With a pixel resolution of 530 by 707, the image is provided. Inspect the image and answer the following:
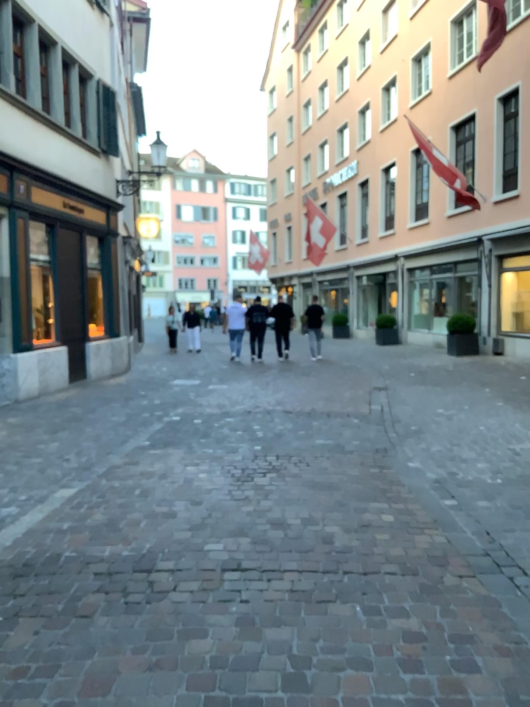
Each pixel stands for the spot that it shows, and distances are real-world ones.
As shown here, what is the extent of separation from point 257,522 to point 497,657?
1.66 m

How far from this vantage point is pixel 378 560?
3.11 m

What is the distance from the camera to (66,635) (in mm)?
2414

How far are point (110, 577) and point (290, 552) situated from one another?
933 millimetres

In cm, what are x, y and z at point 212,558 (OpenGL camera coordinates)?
(-27, -111, -312)

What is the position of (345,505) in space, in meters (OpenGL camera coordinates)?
(0.54, -1.06, -3.96)

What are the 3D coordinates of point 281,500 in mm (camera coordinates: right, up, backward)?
(121, -1051, -4059)

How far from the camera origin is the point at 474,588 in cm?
284

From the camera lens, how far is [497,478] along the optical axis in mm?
4539

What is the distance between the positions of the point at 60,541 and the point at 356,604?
1773 millimetres

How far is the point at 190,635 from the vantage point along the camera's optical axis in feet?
7.80

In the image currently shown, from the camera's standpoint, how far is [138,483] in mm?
4461

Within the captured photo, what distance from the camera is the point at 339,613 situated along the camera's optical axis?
256 centimetres

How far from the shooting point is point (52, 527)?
3.66 meters

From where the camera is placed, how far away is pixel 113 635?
239 cm
